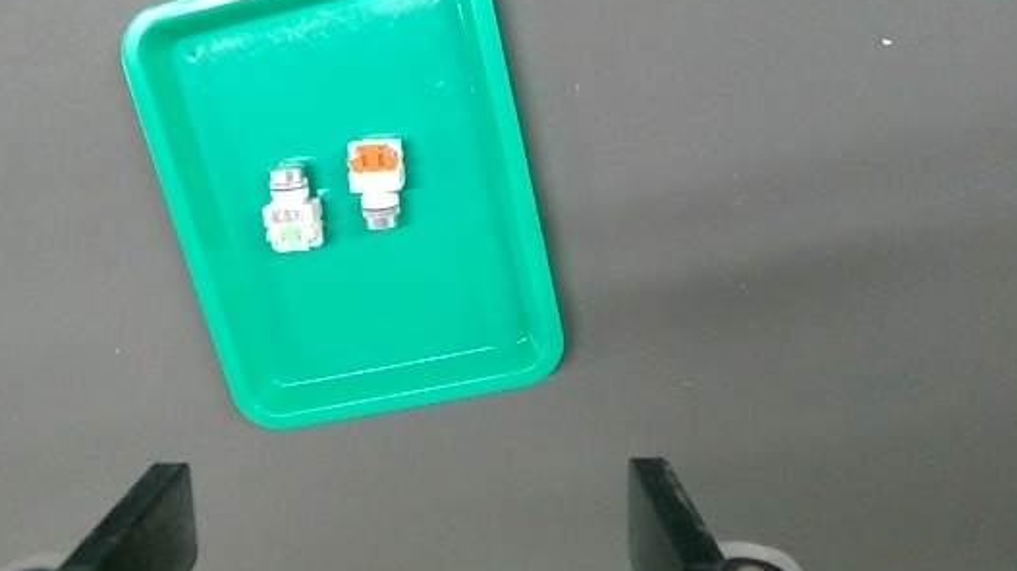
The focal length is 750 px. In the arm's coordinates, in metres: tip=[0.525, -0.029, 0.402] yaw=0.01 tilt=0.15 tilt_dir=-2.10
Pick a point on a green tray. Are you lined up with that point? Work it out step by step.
Green tray: pixel (259, 74)
Spot straight below the gripper: (490, 192)
Error right in the image ≈ -0.168 m
Error up in the image ≈ 0.090 m
Image right, in the arm's axes = (cos(yaw), sin(yaw)) = (cos(0.01), sin(0.01)) = (1.000, 0.010)
Image up, in the arm's axes = (-sin(yaw), cos(yaw)) = (-0.010, 1.000)
Move = error right × image right + error up × image up = -0.168 × (1.000, 0.010) + 0.090 × (-0.010, 1.000) = (-0.169, 0.088) m
Target = tip + move = (0.525, -0.029) + (-0.169, 0.088) = (0.356, 0.059) m
Distance to move = √((-0.169)² + 0.088²) = 0.191 m
Lined up (within 0.02 m)? 0.191 ≥ 0.02, so no
